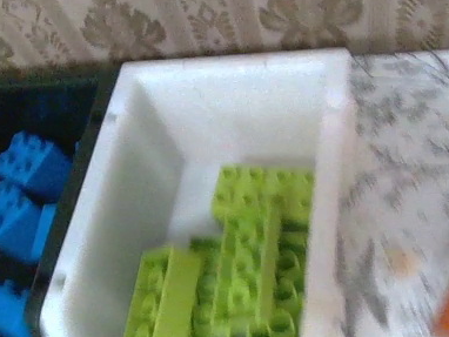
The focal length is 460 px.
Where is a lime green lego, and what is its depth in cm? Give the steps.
Position in the image: (158, 327)
Opposite edges: (130, 303), (191, 317)
Size in pixels = √((191 - 130)² + (317 - 303)²) = 63 px
Physical size ≈ 3.2 cm
Distance = focal length · physical size / size in pixels = 460 · 3.2 / 63 = 23.4 cm
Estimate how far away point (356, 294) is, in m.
0.244
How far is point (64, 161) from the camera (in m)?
0.301
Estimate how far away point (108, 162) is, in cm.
22.2
